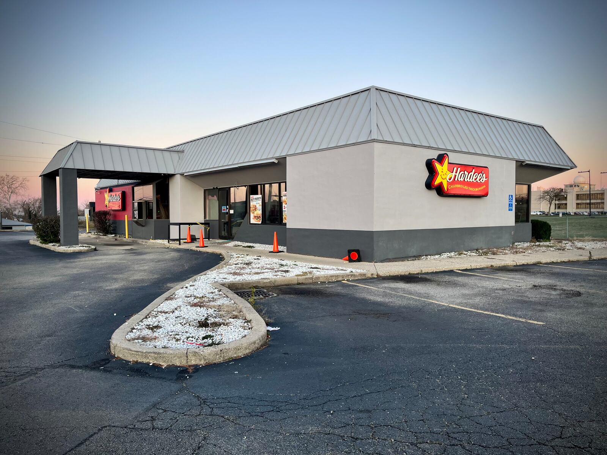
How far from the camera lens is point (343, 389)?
4.02 m

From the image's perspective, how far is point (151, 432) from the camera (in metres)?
3.25

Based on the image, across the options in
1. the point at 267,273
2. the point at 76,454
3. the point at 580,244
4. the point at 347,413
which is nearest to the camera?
the point at 76,454

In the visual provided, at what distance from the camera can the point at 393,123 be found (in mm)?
13867

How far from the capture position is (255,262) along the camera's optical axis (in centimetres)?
1322

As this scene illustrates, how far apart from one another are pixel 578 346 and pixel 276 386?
395cm

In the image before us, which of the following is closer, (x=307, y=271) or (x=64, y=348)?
(x=64, y=348)

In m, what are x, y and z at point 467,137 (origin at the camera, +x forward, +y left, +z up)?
(16.34, -6.55, 3.59)

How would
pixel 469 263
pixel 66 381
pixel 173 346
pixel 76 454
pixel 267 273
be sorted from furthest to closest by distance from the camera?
1. pixel 469 263
2. pixel 267 273
3. pixel 173 346
4. pixel 66 381
5. pixel 76 454

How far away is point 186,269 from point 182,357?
8.17m

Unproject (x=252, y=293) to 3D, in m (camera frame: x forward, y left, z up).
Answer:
(8.56, 1.07, -1.37)

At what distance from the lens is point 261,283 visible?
9.52 metres

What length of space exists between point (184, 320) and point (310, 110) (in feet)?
38.5

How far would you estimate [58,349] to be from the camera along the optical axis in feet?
17.4

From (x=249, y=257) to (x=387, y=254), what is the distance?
16.1ft

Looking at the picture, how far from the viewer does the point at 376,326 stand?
6.27m

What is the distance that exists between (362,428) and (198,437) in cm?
129

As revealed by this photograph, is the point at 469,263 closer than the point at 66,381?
No

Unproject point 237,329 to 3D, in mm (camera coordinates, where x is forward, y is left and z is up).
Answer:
(5719, 917, -1425)

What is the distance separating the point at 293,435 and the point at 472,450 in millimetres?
1317

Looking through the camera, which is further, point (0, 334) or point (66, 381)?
point (0, 334)

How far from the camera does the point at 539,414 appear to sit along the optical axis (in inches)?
137

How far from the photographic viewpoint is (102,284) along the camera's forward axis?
9969mm
